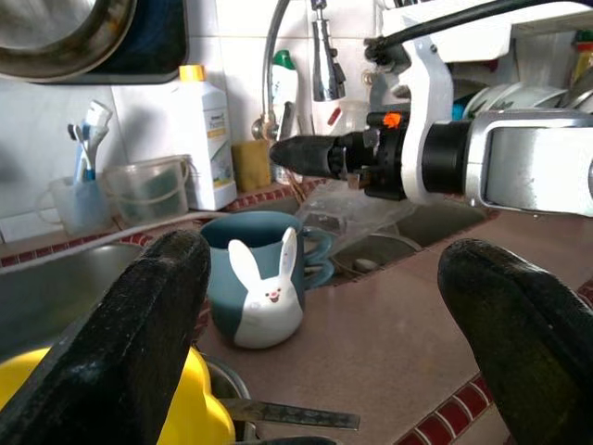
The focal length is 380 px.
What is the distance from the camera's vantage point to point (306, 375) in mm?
272

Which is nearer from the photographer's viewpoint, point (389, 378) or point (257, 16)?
point (389, 378)

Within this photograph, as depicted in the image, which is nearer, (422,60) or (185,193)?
(422,60)

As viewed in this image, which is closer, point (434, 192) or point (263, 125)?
point (434, 192)

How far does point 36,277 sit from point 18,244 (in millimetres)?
77

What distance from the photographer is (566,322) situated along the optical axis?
6.3 centimetres

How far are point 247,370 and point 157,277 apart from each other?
9.27 inches

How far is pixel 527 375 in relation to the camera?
2.71 inches

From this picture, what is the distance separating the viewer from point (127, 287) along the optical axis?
67 mm

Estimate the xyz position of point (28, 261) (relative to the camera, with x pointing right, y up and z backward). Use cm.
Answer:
(-36.2, -5.5, -49.0)

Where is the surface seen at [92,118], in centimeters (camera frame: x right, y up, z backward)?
(-28.4, 13.9, -50.4)

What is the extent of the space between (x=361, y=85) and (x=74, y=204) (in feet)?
2.12

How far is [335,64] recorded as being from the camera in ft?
1.88

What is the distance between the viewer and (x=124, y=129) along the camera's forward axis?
1.974 feet

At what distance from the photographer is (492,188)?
22.3cm

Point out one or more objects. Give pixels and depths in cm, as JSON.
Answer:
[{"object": "flat metal blade", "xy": [283, 414], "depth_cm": 22.2}]

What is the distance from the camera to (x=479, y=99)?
735 mm

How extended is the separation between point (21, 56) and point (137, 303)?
0.55 meters
